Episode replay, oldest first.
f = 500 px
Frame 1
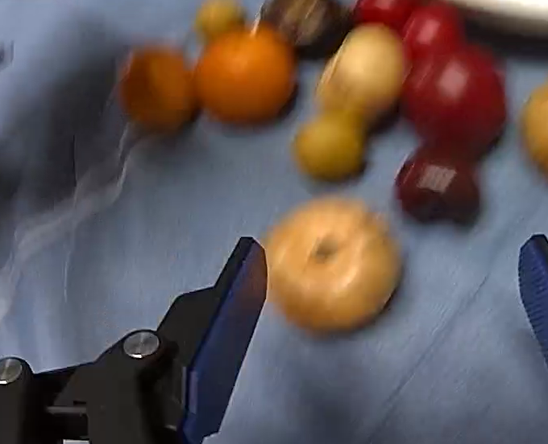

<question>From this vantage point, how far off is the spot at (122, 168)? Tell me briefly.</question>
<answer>The camera is 222mm from the spot at (122, 168).</answer>
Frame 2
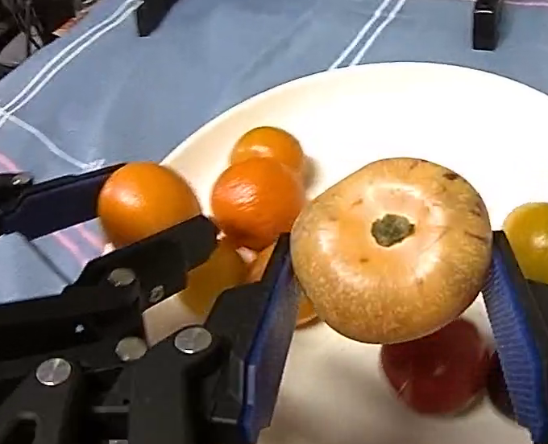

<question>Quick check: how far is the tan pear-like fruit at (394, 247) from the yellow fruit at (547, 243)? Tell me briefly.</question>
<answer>roughly 104mm</answer>
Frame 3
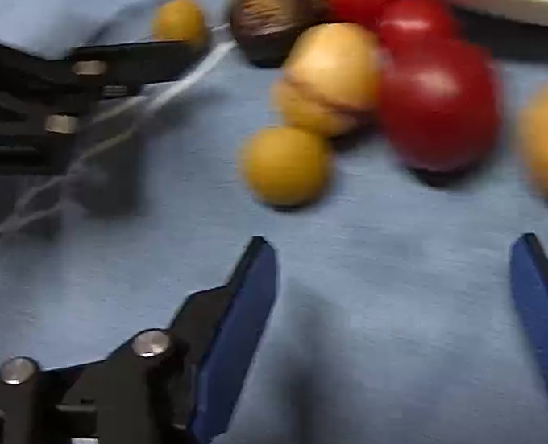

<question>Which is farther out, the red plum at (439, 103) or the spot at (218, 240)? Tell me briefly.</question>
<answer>Looks like the spot at (218, 240).</answer>
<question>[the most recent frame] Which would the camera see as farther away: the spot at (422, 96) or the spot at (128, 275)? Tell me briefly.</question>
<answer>It would be the spot at (128, 275).</answer>
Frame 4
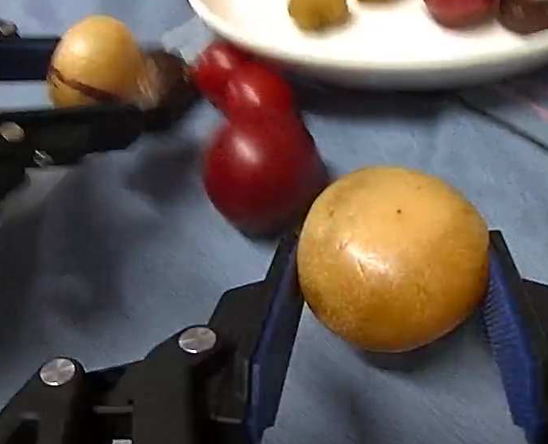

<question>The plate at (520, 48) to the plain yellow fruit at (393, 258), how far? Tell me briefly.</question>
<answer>It comes to 104mm.</answer>
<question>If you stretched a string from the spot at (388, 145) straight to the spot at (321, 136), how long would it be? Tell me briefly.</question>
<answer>Somewhere around 28mm.</answer>
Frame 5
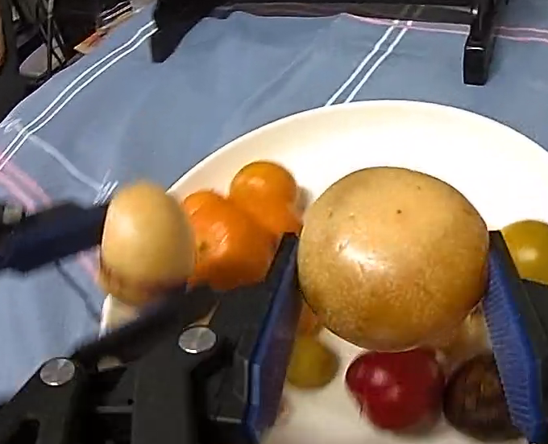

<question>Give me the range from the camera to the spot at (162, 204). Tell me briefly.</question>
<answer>Looks like 144mm.</answer>
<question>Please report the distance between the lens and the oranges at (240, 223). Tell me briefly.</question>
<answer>Around 212mm.</answer>
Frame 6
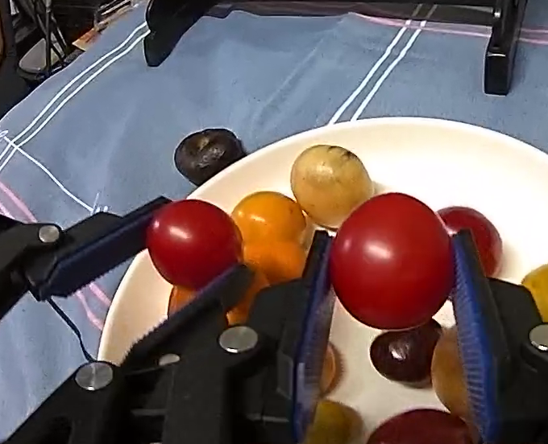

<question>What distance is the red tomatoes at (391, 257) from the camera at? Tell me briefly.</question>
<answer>Depth: 102mm.</answer>
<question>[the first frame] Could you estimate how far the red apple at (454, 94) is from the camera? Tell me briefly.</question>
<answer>Around 164mm.</answer>
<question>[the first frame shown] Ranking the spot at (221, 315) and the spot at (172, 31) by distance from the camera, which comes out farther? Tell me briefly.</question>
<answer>Farther: the spot at (172, 31)</answer>
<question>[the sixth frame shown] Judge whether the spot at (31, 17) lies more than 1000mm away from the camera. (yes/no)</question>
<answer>Yes.</answer>
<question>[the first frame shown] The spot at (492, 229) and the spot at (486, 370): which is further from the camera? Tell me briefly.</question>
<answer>The spot at (492, 229) is the more distant one.</answer>
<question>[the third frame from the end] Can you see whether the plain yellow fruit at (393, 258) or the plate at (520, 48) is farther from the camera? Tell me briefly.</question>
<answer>The farther one is the plate.</answer>
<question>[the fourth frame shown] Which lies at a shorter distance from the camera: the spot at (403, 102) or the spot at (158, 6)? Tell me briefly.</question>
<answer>The spot at (403, 102) is nearer the lens.</answer>
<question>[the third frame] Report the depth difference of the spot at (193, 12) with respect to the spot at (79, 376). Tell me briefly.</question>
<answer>By about 123mm.</answer>
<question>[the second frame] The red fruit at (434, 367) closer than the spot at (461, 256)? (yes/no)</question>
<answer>No.</answer>
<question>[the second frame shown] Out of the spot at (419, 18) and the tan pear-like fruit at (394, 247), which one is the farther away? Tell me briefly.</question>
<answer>The farther one is the spot at (419, 18).</answer>
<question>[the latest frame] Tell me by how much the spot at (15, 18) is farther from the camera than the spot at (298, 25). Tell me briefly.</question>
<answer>1399mm.</answer>
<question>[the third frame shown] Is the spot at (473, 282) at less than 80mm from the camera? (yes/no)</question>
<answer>No.</answer>
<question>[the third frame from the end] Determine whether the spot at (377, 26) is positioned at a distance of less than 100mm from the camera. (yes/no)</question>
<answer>No.</answer>
